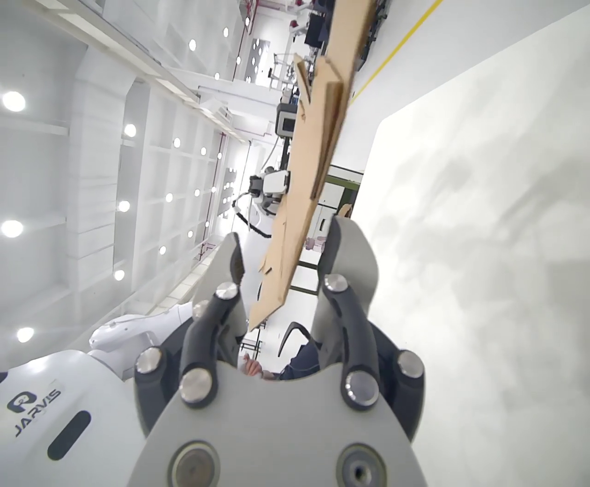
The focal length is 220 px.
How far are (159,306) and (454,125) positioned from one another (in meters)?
7.003

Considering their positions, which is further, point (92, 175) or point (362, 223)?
point (92, 175)

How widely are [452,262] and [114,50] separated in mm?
4715

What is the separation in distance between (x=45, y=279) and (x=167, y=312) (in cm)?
476.1

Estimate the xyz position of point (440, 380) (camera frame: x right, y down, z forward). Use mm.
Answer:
(182, 174, 243)

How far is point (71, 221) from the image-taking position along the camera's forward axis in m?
3.579

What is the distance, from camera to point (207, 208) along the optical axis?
7.210m

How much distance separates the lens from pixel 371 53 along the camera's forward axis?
8.879 feet

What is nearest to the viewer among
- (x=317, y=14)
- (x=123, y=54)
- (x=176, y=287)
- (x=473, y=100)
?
(x=473, y=100)

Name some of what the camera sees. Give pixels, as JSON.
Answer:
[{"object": "carton", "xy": [304, 184]}]

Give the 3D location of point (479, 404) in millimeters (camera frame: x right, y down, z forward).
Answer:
(187, 166, 190)

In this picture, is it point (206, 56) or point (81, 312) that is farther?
point (206, 56)

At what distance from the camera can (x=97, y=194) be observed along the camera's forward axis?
12.505 ft

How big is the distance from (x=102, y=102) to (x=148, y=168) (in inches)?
58.10

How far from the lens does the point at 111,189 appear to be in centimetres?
405.0

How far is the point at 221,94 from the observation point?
4.869 m

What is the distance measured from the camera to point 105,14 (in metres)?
2.658

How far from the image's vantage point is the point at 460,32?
1073mm
